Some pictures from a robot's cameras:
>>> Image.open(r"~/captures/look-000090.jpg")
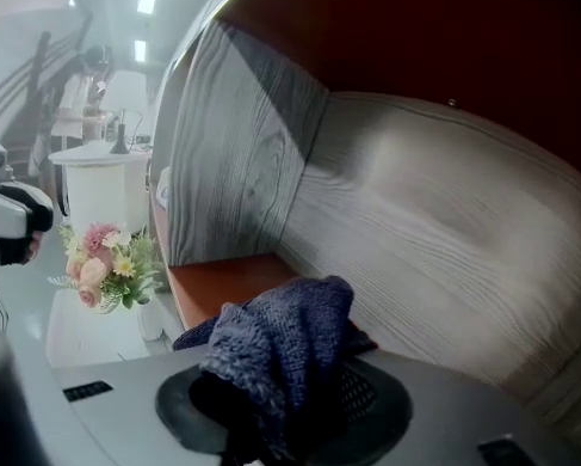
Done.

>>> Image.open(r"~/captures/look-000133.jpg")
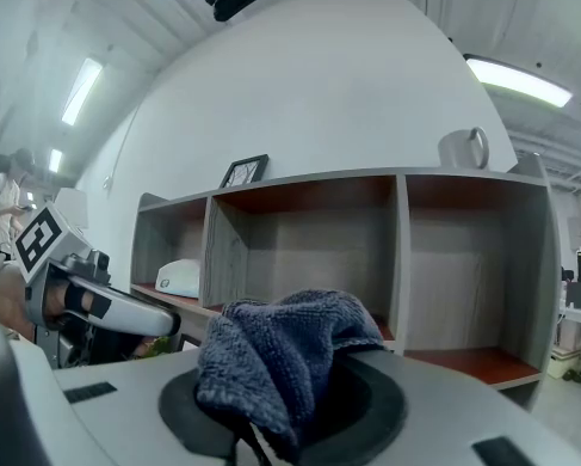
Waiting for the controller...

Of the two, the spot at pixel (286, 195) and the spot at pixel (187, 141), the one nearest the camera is the spot at pixel (286, 195).
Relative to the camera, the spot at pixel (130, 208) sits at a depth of 74.9 centimeters.
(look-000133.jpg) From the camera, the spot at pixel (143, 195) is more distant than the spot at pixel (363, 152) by 9.4 centimeters.
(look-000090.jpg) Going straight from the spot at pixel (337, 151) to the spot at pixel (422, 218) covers 10.2 centimeters.
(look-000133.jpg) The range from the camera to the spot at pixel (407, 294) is 18.2 centimeters.
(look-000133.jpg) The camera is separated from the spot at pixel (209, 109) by 62.6 centimeters.
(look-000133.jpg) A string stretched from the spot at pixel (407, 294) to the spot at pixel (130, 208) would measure 112.9 centimeters.
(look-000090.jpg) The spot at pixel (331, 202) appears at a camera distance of 17.8 centimeters.
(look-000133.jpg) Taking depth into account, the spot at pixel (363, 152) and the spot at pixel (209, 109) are 63.9 centimeters apart.
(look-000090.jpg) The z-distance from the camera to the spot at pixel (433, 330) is 10.8 centimeters.
